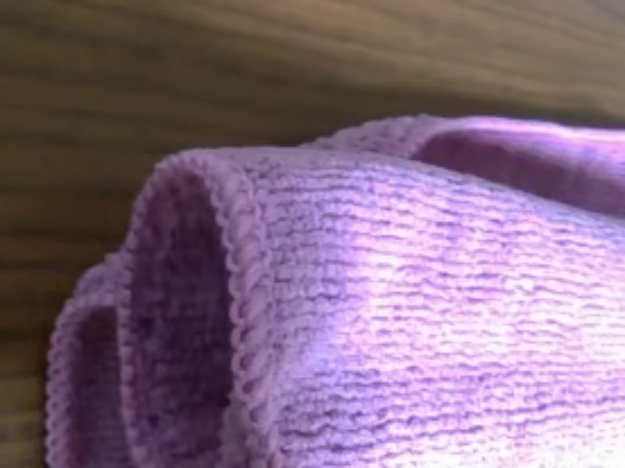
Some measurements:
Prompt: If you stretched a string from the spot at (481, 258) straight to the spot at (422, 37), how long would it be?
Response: 3.0 inches

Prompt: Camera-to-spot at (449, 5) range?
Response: 7.6 inches.

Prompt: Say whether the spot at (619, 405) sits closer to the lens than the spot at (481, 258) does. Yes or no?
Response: No.

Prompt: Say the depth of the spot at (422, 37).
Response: 7.3 inches, roughly.

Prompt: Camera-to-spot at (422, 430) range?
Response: 4.7 inches, roughly.

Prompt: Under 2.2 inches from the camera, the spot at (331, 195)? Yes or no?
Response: No.

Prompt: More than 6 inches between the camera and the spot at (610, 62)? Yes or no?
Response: Yes.

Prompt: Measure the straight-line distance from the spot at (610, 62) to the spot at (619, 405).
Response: They're about 5.1 inches apart.

